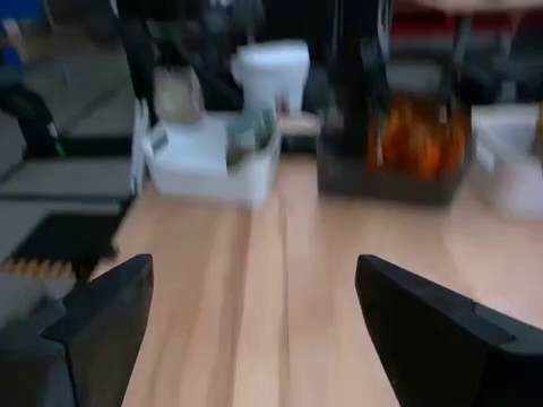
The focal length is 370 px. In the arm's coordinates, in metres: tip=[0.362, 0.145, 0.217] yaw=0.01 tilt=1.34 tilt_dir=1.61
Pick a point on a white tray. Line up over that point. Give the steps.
White tray: at (207, 170)
Where the gripper would land: below the picture
Gap right in the picture ~ -0.052 m
Gap up in the picture ~ 0.382 m
Picture right, in the arm's axes = (cos(yaw), sin(yaw)) = (cos(0.01), sin(0.01)) = (1.000, 0.010)
Picture up, in the arm's axes = (-sin(yaw), cos(yaw)) = (-0.010, 1.000)
Move = gap right * picture right + gap up * picture up = -0.052 * (1.000, 0.010) + 0.382 * (-0.010, 1.000) = (-0.056, 0.381) m
New position = tip + move = (0.362, 0.145) + (-0.056, 0.381) = (0.306, 0.526) m
Distance to move = sqrt((-0.056)**2 + 0.381**2) = 0.385 m
Lined up before the move (within 0.02 m)? 0.385 >= 0.02, so no
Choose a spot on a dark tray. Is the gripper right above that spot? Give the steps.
Dark tray: at (393, 180)
Where the gripper would land: below the picture
Gap right in the picture ~ 0.192 m
Gap up in the picture ~ 0.339 m
Picture right, in the arm's axes = (cos(yaw), sin(yaw)) = (cos(0.01), sin(0.01)) = (1.000, 0.010)
Picture up, in the arm's axes = (-sin(yaw), cos(yaw)) = (-0.010, 1.000)
Move = gap right * picture right + gap up * picture up = 0.192 * (1.000, 0.010) + 0.339 * (-0.010, 1.000) = (0.189, 0.341) m
New position = tip + move = (0.362, 0.145) + (0.189, 0.341) = (0.551, 0.486) m
Distance to move = sqrt(0.189**2 + 0.341**2) = 0.390 m
Lined up (within 0.02 m)? 0.390 >= 0.02, so no
